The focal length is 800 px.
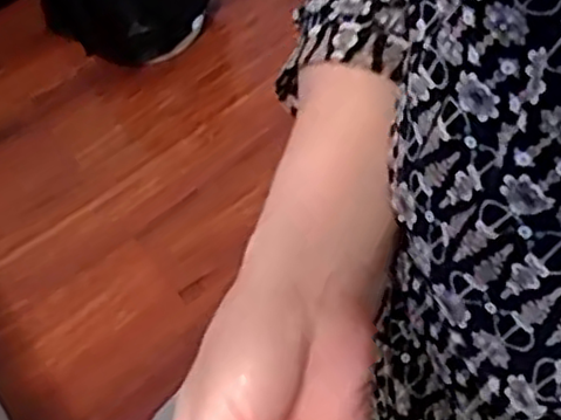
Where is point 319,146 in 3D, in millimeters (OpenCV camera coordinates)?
(17, -28, 353)

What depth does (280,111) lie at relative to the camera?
127.0cm

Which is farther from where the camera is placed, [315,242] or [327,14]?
[327,14]

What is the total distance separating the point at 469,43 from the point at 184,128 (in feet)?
3.494

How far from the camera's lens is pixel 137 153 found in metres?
1.264

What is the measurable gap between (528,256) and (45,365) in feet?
3.138

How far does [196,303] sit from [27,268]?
0.260 meters

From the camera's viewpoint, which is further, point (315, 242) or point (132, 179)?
point (132, 179)

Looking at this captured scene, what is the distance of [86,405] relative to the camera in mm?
1067

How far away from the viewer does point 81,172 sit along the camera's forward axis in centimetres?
127.5

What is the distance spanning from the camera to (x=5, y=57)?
4.802 feet

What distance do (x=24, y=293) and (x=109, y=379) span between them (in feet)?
0.621

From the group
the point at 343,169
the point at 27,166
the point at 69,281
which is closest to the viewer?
the point at 343,169

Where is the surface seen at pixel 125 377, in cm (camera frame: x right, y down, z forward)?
(-20.5, 22.1, 107.8)

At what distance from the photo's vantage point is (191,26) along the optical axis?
1.385m

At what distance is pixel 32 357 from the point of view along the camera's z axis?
1109 mm

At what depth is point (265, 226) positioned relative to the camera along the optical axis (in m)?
0.331

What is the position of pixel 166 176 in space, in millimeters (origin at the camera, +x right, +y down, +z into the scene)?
(-177, -53, 1245)

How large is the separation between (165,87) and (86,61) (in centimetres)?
15.6

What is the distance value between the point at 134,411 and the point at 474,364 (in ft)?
2.744

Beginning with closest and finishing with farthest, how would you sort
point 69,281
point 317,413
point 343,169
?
point 317,413 → point 343,169 → point 69,281

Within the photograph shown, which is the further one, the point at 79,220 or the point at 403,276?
the point at 79,220

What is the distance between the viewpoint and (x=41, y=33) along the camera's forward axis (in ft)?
4.897
